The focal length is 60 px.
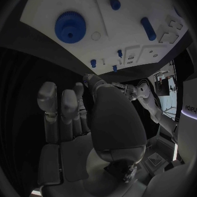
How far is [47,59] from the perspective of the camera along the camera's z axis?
0.15 metres

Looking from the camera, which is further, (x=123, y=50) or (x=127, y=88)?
(x=127, y=88)

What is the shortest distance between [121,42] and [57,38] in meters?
0.17

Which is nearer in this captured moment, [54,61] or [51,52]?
[51,52]

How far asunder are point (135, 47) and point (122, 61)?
0.310 ft

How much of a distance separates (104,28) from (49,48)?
0.481 feet

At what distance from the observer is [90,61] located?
230 millimetres

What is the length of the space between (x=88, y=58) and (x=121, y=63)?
0.441ft

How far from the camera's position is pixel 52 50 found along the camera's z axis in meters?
0.13

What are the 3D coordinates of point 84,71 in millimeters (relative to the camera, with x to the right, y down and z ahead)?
(-72, -111, 305)

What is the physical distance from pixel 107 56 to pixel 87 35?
0.11 m

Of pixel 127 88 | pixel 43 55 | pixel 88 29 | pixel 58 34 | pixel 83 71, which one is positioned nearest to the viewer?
pixel 58 34

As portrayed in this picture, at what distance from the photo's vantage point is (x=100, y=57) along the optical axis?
0.705 ft

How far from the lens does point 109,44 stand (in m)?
0.16

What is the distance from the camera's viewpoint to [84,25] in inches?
3.36

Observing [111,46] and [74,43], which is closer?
[74,43]

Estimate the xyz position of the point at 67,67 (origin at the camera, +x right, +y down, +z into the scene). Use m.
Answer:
(-0.128, -0.106, 0.238)

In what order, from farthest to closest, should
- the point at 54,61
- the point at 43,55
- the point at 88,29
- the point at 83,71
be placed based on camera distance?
the point at 83,71 > the point at 54,61 > the point at 43,55 > the point at 88,29

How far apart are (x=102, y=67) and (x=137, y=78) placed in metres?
0.47

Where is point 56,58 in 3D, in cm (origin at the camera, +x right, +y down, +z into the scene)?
(-13.6, -10.6, 16.4)

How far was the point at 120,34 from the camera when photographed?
0.11 metres

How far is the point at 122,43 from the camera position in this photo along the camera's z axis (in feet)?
0.51

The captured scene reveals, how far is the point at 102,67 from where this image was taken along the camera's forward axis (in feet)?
0.99
